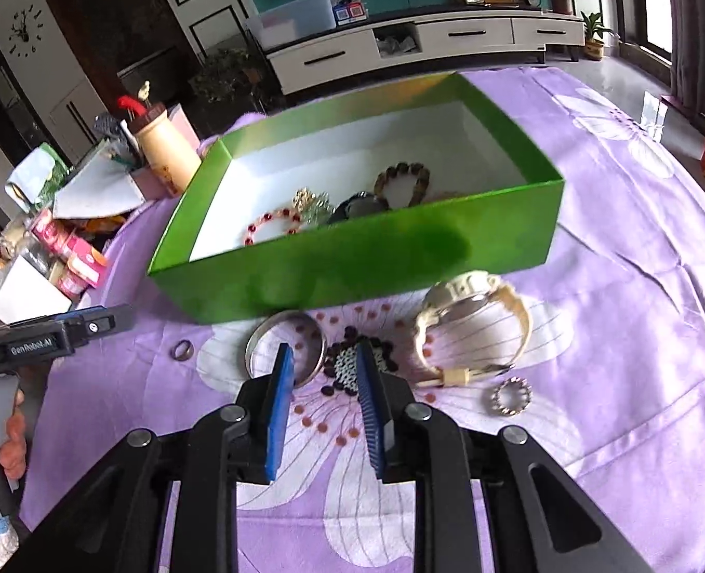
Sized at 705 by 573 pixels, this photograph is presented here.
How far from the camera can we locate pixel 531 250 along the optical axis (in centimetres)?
18.4

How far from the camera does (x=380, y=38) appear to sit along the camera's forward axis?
140.7 centimetres

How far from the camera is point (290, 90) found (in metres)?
1.573

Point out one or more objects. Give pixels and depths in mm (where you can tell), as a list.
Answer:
- brown bead bracelet (402,183)
- cream watch (473,323): 192 mm
- silver bangle (318,349)
- red bead bracelet (275,224)
- TV cabinet (426,48): 1386 mm
- dark bead bracelet (348,364)

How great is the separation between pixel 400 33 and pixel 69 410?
2055mm

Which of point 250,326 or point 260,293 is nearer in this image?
point 260,293

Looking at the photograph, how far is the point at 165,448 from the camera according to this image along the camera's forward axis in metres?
0.067

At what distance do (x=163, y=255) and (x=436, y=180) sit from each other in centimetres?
24.1

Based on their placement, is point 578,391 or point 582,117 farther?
point 582,117

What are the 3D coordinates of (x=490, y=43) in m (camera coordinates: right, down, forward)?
(0.838, -1.377, 1.326)

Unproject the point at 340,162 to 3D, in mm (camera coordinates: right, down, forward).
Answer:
(-12, -137, 334)

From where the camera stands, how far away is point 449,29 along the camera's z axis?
1.284 meters

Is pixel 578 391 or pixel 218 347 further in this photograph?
pixel 218 347

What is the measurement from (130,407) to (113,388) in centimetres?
3.8

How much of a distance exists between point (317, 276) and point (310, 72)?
177.4cm

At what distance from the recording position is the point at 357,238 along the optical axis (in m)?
0.171

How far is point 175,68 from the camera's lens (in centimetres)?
258.6

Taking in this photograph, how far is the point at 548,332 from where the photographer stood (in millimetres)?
171
